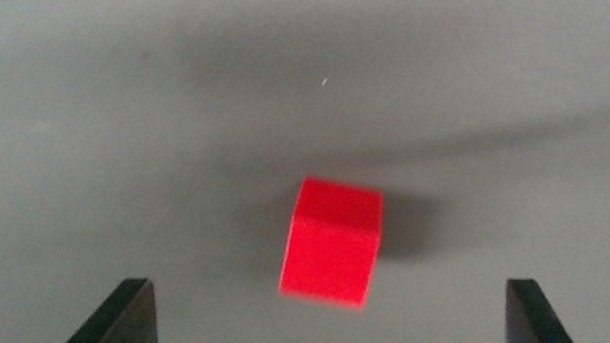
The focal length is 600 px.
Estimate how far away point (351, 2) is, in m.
0.233
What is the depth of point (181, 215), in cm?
26.4
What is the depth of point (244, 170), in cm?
25.7
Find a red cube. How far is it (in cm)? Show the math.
Pixel: (329, 241)
Edge pixels: (322, 301), (345, 184)
Span in pixels = √((345 − 322)² + (301 − 184)²) = 119 px
True span ≈ 4.8 cm
Distance = focal length × true span / span in pixels = 600 × 4.8 / 119 = 24.2 cm
